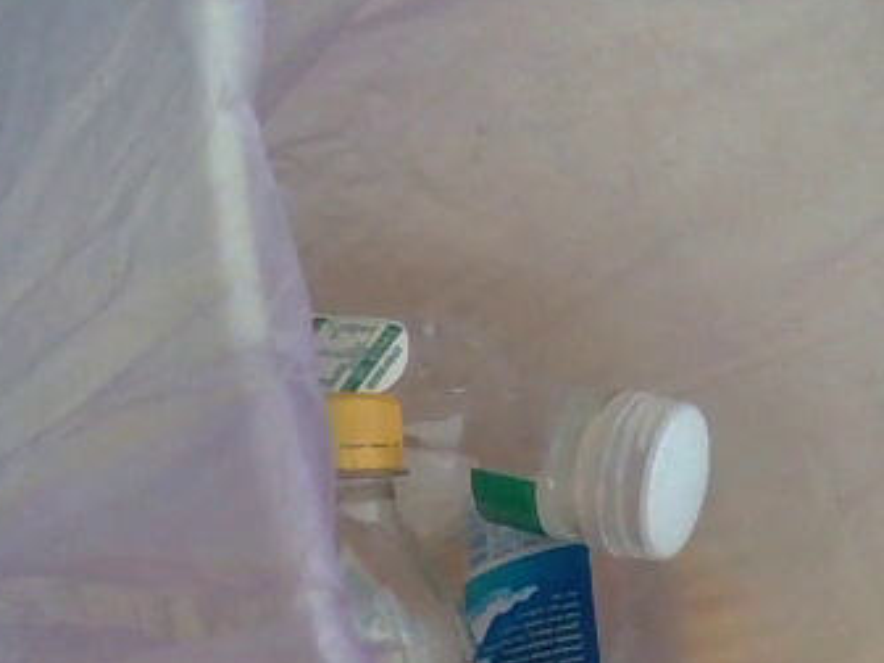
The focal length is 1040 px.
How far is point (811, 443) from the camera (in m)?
0.28
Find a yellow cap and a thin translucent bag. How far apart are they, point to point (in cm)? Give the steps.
Yellow cap: pixel (364, 419), depth: about 22.9 cm
Thin translucent bag: pixel (772, 159), depth: about 25.9 cm
Offset in the image plane: about 12.2 cm
Depth offset = 25.9 - 22.9 = 3.0 cm
Total distance = sqrt(offset in the image plane^2 + depth offset^2) = sqrt(12.2^2 + 3.0^2) = 12.6 cm
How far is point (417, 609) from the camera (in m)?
0.23
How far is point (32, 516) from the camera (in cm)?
7.6
